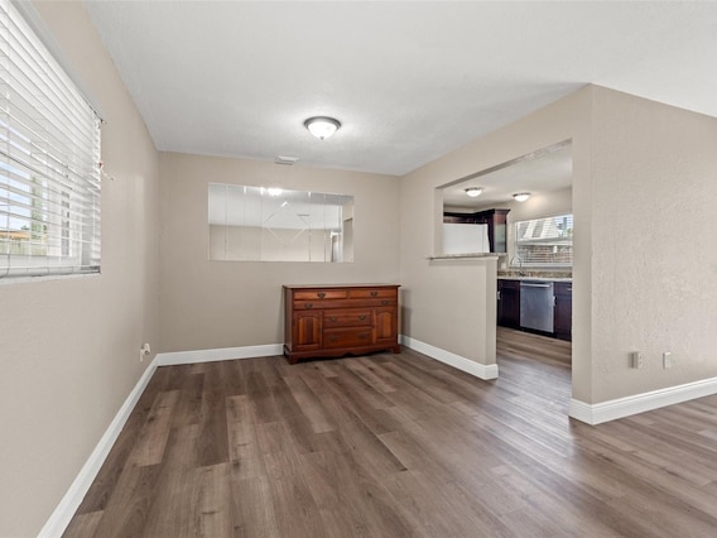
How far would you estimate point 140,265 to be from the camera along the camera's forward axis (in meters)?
2.95

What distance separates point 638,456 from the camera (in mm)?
2049

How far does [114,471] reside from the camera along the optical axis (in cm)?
184

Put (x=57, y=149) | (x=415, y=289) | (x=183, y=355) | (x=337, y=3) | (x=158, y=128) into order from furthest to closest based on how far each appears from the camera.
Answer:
(x=415, y=289), (x=183, y=355), (x=158, y=128), (x=337, y=3), (x=57, y=149)

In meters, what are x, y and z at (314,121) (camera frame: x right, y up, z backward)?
(-0.37, 1.26, -3.02)

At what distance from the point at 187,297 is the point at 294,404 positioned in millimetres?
1987

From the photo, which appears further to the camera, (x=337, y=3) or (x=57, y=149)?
(x=337, y=3)

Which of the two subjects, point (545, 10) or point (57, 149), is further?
point (545, 10)

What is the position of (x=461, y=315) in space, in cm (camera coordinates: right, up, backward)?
(110, -49, -381)

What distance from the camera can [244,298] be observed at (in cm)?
420

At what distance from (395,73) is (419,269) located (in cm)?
263

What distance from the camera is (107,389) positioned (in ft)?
6.69

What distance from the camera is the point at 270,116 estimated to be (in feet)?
9.87

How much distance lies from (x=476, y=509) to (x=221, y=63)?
2841 millimetres

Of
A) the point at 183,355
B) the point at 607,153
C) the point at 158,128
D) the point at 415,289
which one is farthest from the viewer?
the point at 415,289

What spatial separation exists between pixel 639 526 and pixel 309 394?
2190 millimetres

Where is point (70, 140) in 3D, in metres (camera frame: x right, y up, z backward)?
(-1.28, 0.57, -1.56)

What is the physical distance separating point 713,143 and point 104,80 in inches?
182

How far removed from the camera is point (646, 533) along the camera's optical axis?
145cm

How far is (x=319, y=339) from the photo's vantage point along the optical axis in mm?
4066

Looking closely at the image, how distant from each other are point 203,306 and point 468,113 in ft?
11.0

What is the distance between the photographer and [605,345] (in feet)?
8.32

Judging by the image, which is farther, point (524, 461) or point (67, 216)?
point (524, 461)
